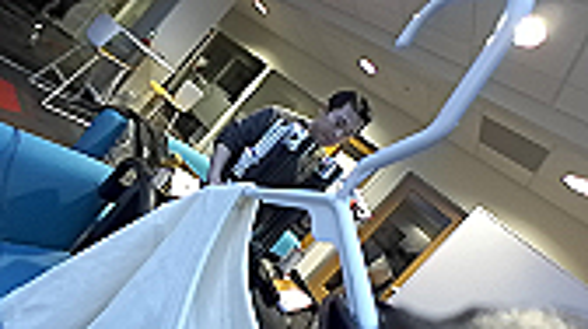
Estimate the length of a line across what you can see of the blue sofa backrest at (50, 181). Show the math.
Actual size ≈ 30.1 cm
Endpoints: (40, 242), (56, 145)
Apparent size = √((56 - 40)² + (242 - 145)²) = 98 px
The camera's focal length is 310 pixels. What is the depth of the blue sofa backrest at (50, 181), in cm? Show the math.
Distance = focal length · actual size / apparent size = 310 · 30.1 / 98 = 95.2 cm
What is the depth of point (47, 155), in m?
0.913
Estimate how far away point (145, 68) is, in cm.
363.8
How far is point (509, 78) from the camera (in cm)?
243.1
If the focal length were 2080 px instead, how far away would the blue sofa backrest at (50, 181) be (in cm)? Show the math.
Distance = focal length · actual size / apparent size = 2080 · 30.1 / 98 = 638.9 cm
